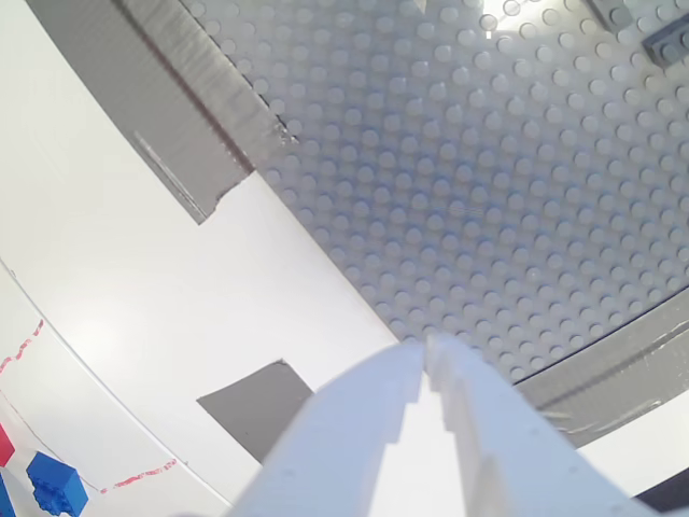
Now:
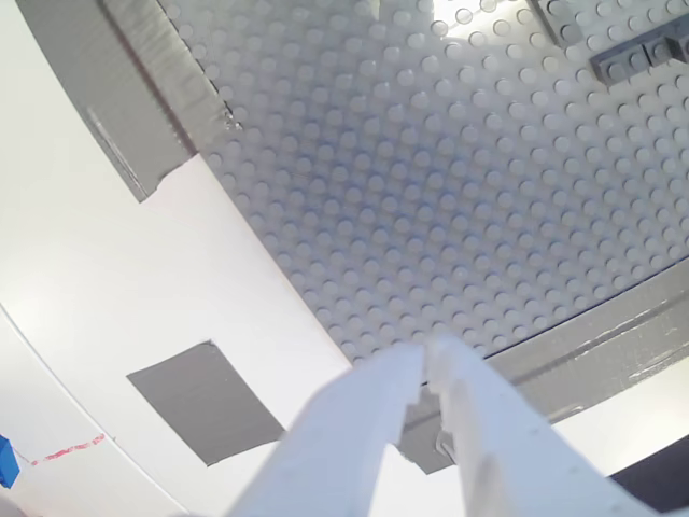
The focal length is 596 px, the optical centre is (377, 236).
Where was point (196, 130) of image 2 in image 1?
[250, 147]
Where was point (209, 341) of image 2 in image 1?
[280, 361]
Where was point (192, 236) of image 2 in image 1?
[255, 255]
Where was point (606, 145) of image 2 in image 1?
[668, 131]
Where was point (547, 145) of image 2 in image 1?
[610, 135]
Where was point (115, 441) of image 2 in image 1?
[187, 465]
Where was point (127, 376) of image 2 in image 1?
[197, 400]
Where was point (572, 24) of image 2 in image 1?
[620, 7]
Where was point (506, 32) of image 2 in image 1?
[556, 21]
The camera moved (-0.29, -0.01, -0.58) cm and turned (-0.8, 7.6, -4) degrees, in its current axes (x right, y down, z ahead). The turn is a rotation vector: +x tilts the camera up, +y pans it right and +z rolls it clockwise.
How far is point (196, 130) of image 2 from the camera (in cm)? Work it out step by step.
Same point in image 1: (250, 147)
Lens distortion: too large to triangulate
Depth by eye ≈ 17.7 cm
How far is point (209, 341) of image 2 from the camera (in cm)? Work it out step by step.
Same point in image 1: (280, 361)
Lens distortion: too large to triangulate
Depth by eye ≈ 21.6 cm
